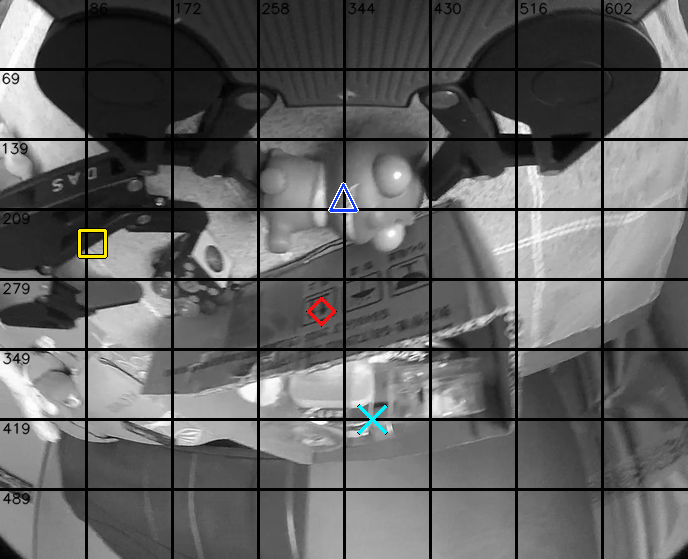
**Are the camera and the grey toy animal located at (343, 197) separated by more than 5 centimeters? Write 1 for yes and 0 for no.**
1

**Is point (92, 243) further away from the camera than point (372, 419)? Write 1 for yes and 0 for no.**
0

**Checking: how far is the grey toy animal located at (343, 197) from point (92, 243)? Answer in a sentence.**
Measured point to point, the grey toy animal located at (343, 197) and point (92, 243) are 11.9 centimeters apart.

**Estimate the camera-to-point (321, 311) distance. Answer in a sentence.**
The range from the camera to point (321, 311) is 15.5 centimeters.

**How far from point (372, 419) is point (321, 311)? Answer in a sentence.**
The distance separating point (321, 311) and point (372, 419) is roughly 21.3 centimeters.

